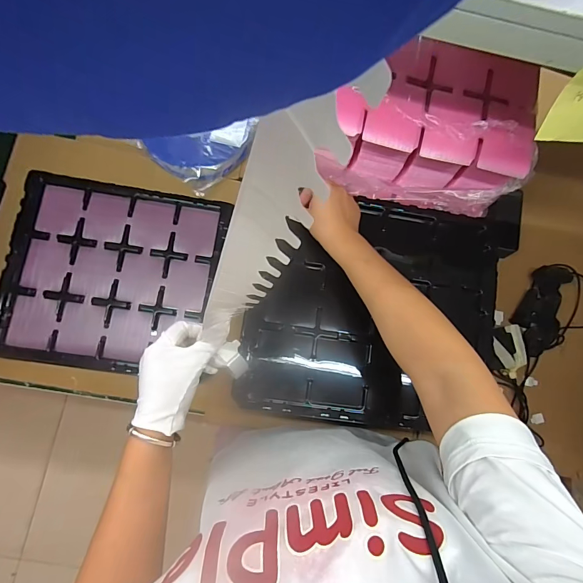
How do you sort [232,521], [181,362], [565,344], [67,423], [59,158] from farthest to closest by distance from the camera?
[67,423], [59,158], [565,344], [181,362], [232,521]

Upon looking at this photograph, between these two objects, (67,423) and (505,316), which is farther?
(67,423)

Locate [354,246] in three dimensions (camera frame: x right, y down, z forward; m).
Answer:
(0.082, -0.055, 0.458)

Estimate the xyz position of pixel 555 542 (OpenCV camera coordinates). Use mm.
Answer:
(162, 154, 192)

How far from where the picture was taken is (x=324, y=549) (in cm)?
23.7

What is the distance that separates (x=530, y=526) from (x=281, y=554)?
168 mm

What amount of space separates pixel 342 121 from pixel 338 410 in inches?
15.51

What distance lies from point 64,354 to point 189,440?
0.302 m

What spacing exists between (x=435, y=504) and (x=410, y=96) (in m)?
0.494

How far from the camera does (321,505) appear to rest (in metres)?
0.280

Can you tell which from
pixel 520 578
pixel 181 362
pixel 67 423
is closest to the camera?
pixel 520 578

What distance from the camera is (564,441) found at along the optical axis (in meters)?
0.627

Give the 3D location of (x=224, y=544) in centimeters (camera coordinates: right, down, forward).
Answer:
(-4.7, 18.5, 25.6)

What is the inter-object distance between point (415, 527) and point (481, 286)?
1.306ft

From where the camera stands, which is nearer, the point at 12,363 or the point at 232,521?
the point at 232,521

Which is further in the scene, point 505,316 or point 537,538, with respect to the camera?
point 505,316

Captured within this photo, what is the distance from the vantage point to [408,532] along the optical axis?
23.4 cm

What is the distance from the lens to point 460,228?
0.555m

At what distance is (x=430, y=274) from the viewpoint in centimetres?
54.7

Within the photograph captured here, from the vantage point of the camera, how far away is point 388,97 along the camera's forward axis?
49.9 cm

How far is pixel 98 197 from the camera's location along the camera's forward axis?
72.8 cm

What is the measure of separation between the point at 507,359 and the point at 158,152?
0.751 meters

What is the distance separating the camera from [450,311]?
1.726 ft
